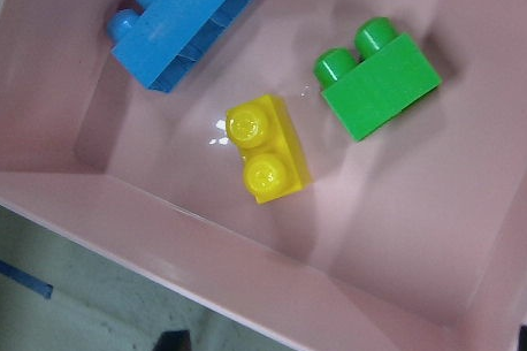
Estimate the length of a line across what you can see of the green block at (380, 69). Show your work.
Physical span ≈ 6.2 cm
Endpoints: (330, 106), (414, 45)
Span in pixels = √((414 - 330)² + (106 - 45)²) = 104 px
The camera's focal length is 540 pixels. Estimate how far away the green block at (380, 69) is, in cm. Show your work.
Depth = focal length · physical span / span in pixels = 540 · 6.2 / 104 = 32.2 cm
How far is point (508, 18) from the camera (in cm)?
33.9
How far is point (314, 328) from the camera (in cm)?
28.7
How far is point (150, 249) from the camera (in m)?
0.305
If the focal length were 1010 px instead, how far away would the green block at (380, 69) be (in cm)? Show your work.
Depth = focal length · physical span / span in pixels = 1010 · 6.2 / 104 = 60.2 cm
